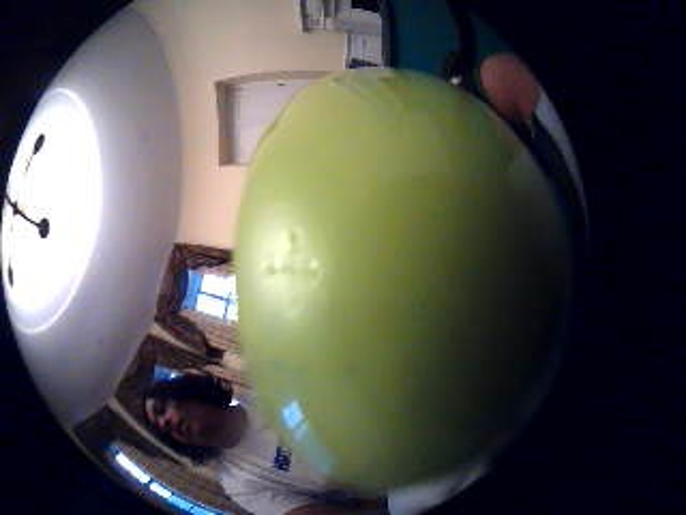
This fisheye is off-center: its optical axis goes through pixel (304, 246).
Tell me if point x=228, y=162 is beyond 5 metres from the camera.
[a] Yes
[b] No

b

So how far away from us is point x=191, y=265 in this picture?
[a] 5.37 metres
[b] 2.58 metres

b

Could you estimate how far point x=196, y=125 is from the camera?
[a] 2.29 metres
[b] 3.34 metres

a

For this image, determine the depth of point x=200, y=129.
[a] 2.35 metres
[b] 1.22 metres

a

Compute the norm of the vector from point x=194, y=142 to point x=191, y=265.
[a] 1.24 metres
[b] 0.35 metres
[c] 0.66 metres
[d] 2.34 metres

d

